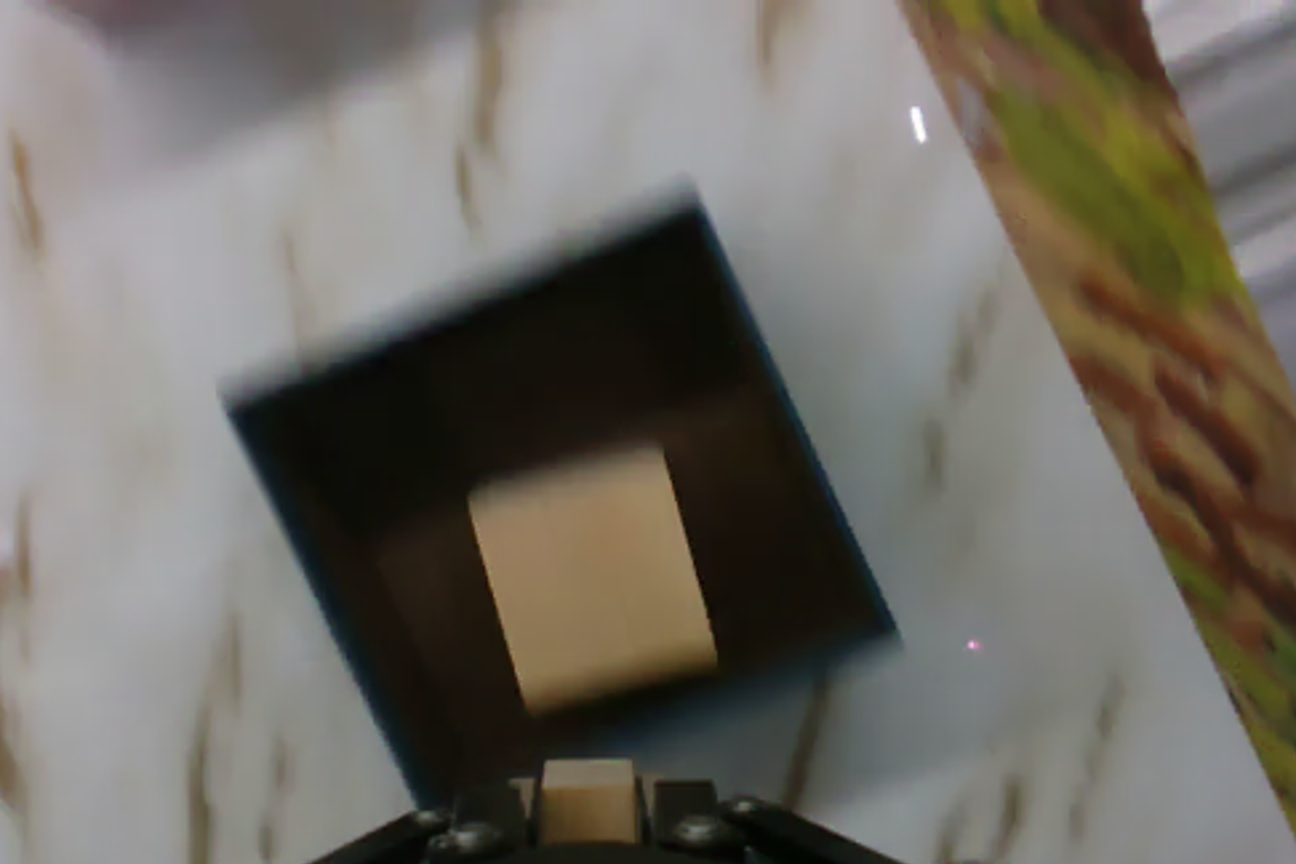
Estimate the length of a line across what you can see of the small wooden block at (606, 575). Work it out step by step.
True span ≈ 5.6 cm
Edge pixels: (497, 604), (688, 554)
Span in pixels = sqrt((688 - 497)^2 + (604 - 554)^2) = 197 px
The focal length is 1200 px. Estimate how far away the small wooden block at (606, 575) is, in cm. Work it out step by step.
Depth = focal length * true span / span in pixels = 1200 * 5.6 / 197 = 34.1 cm
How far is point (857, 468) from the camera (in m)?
0.408
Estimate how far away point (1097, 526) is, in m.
0.409
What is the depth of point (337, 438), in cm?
40.5
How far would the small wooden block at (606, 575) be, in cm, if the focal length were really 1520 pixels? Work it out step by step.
Depth = focal length * true span / span in pixels = 1520 * 5.6 / 197 = 43.2 cm
